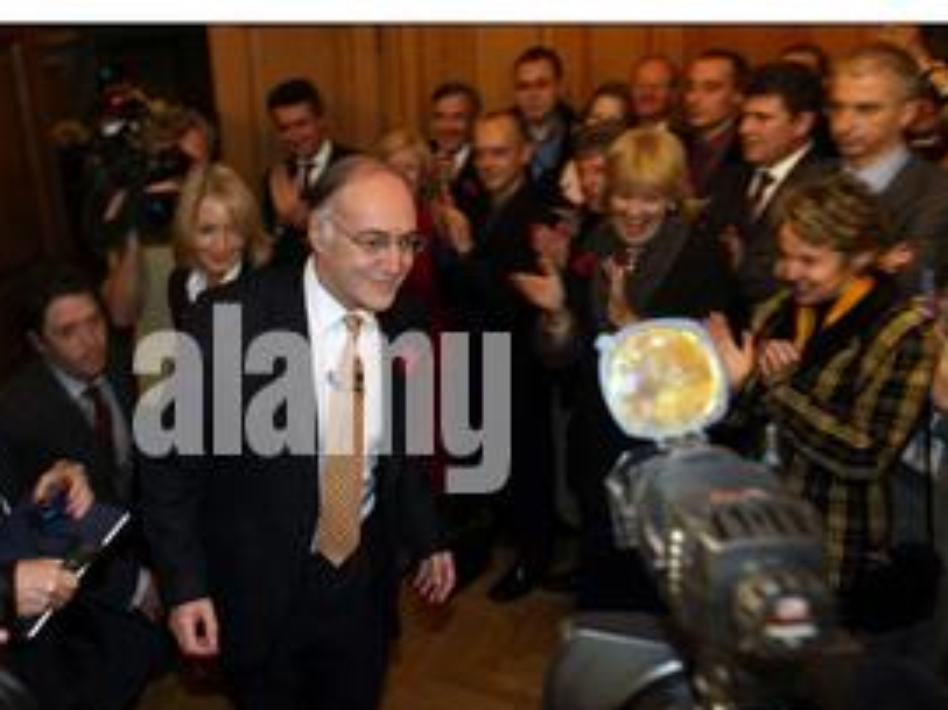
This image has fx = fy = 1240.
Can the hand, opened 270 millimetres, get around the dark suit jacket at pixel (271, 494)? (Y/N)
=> N
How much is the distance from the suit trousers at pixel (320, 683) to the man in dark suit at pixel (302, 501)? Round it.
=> roughly 42 centimetres
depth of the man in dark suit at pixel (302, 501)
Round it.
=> roughly 216 centimetres
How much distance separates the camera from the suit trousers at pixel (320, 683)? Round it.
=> roughly 237 centimetres
